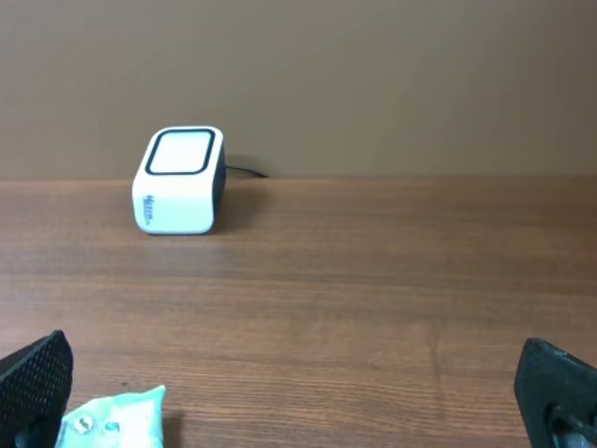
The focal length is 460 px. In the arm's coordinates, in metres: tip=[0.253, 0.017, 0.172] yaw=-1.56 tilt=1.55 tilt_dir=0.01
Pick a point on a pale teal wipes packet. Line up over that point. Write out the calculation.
Pale teal wipes packet: at (117, 421)
Spot straight below the gripper: below the image
Error right in the image ≈ -0.110 m
Error up in the image ≈ 0.113 m
Image right, in the arm's axes = (cos(yaw), sin(yaw)) = (cos(-1.56), sin(-1.56)) = (0.011, -1.000)
Image up, in the arm's axes = (-sin(yaw), cos(yaw)) = (1.000, 0.011)
Move = error right × image right + error up × image up = -0.110 × (0.011, -1.000) + 0.113 × (1.000, 0.011) = (0.112, 0.111) m
Target = tip + move = (0.253, 0.017) + (0.112, 0.111) = (0.365, 0.128) m
Length of the move = √(0.112² + 0.111²) = 0.158 m
Lined up already (within 0.02 m)? 0.158 ≥ 0.02, so no
